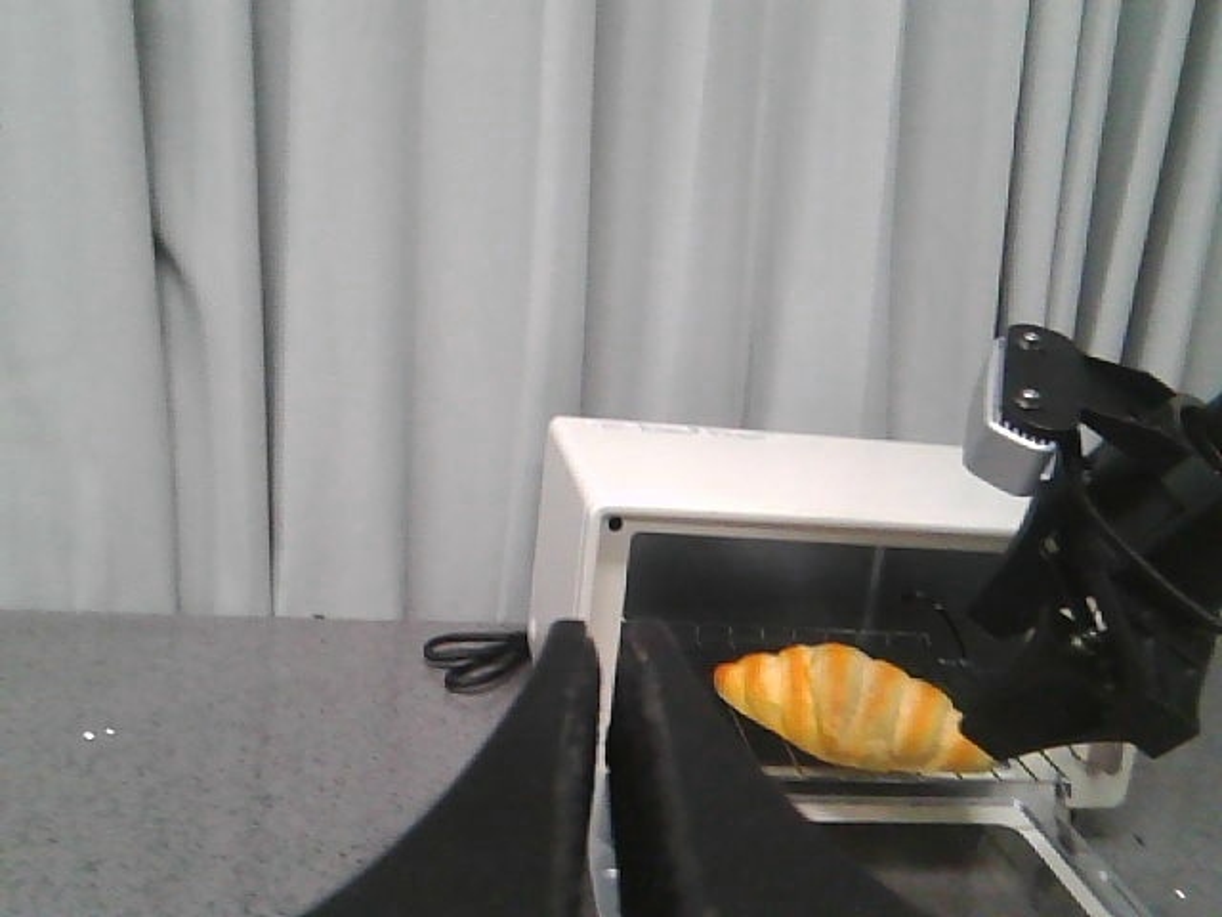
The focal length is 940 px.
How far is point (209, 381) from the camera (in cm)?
72.8
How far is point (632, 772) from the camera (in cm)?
8.7
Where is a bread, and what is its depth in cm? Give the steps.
Position in the image: (850, 707)
Endpoints: (834, 762), (878, 661)
Span in pixels = sqrt((878 - 834)^2 + (762 - 661)^2) = 110 px
Real span: about 6.0 cm
Distance = focal length * real span / span in pixels = 940 * 6.0 / 110 = 51.3 cm
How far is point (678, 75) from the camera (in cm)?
73.1
